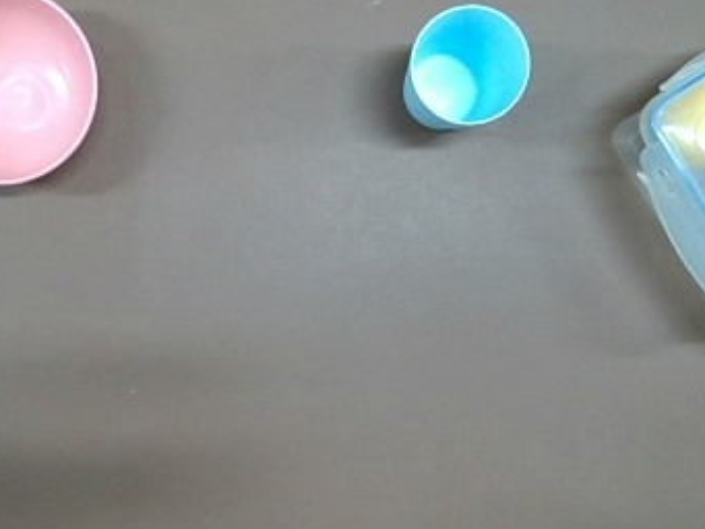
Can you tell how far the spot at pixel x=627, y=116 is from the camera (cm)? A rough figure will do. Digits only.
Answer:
63
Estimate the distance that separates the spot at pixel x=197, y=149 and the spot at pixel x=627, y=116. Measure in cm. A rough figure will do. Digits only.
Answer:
32
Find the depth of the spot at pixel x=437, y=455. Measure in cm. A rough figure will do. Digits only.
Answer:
61
